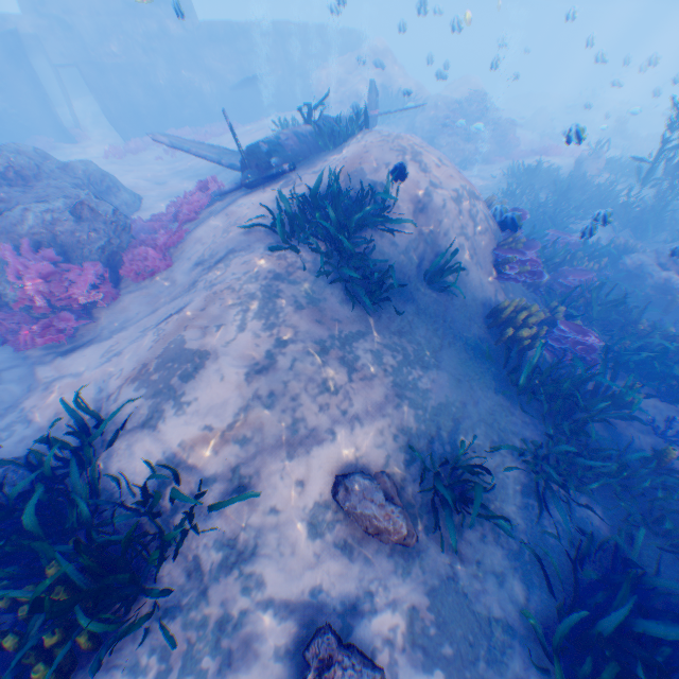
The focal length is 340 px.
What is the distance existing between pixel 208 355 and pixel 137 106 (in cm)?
2571

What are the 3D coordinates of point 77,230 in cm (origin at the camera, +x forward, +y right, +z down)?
(842, -649, -270)

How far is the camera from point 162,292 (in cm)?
779

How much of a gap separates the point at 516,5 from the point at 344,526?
319ft

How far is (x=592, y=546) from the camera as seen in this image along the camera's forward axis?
16.7ft

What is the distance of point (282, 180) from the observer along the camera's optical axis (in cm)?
902

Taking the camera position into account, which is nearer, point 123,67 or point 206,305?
point 206,305

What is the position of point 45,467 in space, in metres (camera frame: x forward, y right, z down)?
(4.39, -3.81, 1.65)

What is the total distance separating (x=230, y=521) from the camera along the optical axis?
441 centimetres

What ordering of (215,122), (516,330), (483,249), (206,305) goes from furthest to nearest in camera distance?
(215,122) → (483,249) → (516,330) → (206,305)

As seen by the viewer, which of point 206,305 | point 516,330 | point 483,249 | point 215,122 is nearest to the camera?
point 206,305

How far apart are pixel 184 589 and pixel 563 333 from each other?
334 inches

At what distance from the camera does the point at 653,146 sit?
83.3 feet

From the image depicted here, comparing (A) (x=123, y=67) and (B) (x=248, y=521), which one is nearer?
(B) (x=248, y=521)

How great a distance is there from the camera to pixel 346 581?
4.38 m

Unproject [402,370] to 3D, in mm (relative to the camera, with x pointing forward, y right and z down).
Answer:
(6176, 1148, 569)

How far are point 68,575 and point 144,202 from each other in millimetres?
14825

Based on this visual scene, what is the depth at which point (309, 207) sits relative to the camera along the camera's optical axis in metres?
7.58

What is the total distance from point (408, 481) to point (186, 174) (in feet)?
60.1

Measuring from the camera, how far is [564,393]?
250 inches

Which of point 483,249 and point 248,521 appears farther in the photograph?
point 483,249

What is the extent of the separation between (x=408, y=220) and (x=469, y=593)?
6.57m

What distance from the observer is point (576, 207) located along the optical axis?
47.2 feet
